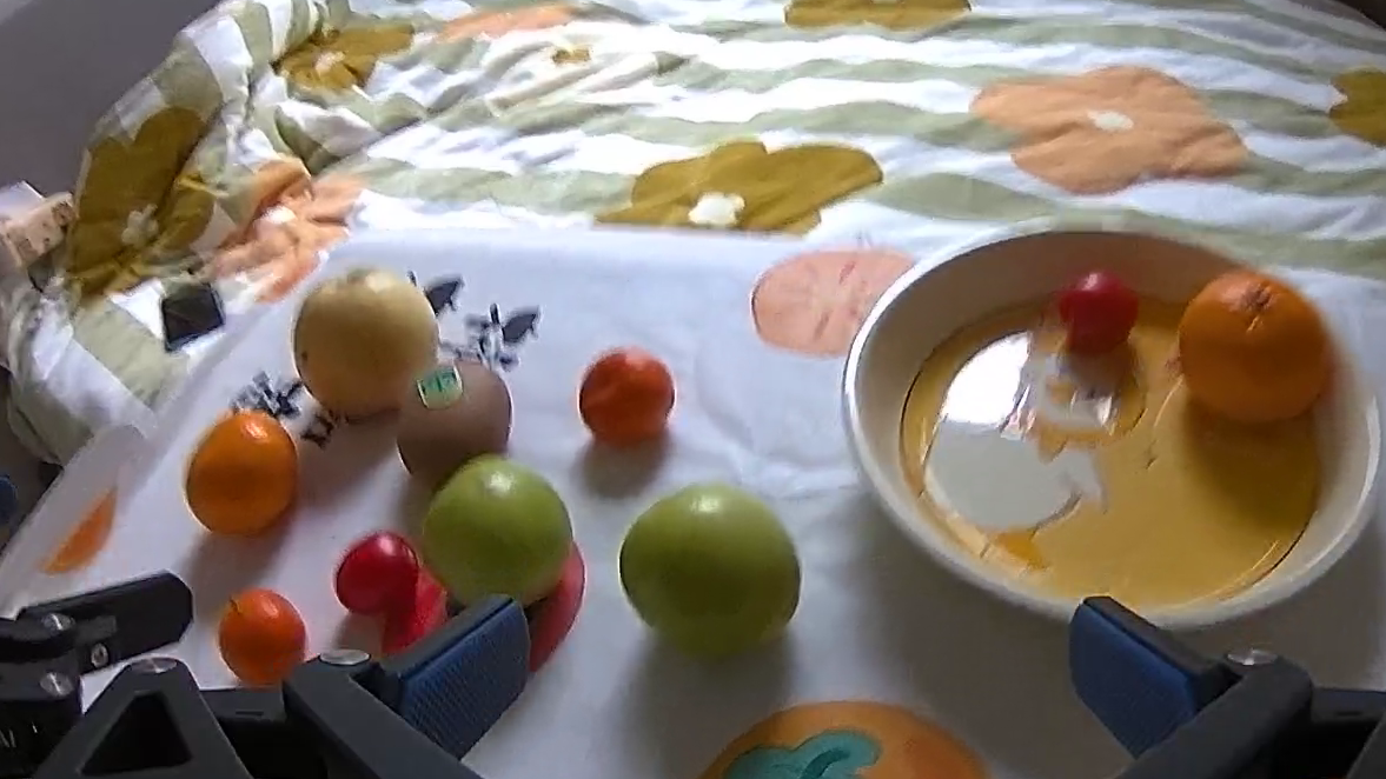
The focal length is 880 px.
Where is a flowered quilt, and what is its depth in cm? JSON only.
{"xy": [909, 101], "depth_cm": 90.9}
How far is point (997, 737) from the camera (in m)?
0.246
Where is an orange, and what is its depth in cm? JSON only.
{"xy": [1255, 346], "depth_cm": 28.1}
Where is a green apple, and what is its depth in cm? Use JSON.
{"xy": [707, 564], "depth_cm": 25.6}
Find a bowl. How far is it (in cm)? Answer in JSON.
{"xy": [961, 287], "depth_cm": 36.2}
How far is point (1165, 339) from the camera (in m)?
0.346
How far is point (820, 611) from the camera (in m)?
0.287
